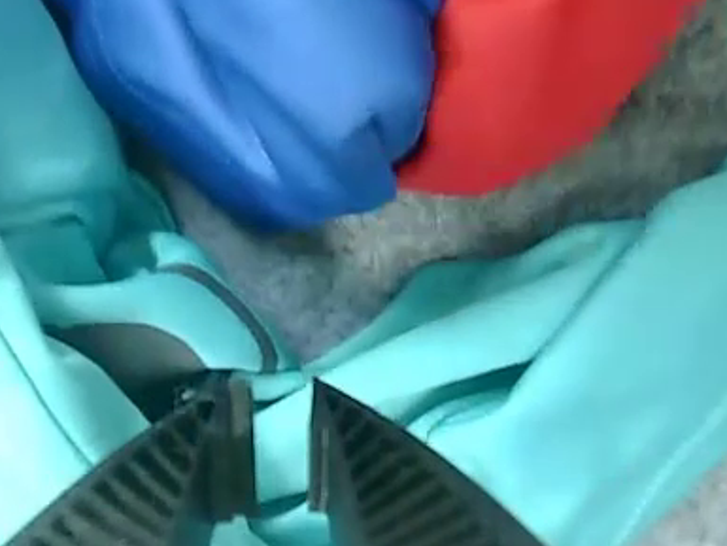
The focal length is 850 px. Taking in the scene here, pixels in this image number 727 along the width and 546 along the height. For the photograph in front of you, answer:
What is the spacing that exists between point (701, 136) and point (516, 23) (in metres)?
0.07

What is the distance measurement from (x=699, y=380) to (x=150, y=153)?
0.13 meters

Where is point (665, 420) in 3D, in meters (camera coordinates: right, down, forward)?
(0.057, 0.028, 0.168)

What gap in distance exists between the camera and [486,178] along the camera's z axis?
165mm

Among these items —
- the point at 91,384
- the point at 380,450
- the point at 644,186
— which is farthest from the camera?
the point at 644,186

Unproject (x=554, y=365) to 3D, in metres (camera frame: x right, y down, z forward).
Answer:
(0.035, 0.017, 0.162)

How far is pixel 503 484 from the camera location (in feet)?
0.55

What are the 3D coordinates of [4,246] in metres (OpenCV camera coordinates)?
(-0.061, -0.005, 0.142)

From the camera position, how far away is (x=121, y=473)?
10.4cm

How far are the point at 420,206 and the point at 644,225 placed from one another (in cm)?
5.1

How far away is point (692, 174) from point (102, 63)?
0.13 m

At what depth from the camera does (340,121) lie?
12.7cm

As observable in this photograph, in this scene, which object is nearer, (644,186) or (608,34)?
(608,34)

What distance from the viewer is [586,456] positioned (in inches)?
6.66

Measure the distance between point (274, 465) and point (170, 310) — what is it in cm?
4.3

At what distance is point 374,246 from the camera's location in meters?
0.20

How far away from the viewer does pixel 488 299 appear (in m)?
0.17

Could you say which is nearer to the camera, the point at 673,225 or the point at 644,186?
the point at 673,225

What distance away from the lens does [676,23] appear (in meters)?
0.15

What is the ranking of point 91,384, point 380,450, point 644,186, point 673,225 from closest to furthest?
point 380,450, point 91,384, point 673,225, point 644,186

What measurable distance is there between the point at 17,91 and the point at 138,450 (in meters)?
0.08

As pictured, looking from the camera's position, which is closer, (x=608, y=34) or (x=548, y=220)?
(x=608, y=34)

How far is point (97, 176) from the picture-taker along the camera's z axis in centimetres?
16.5
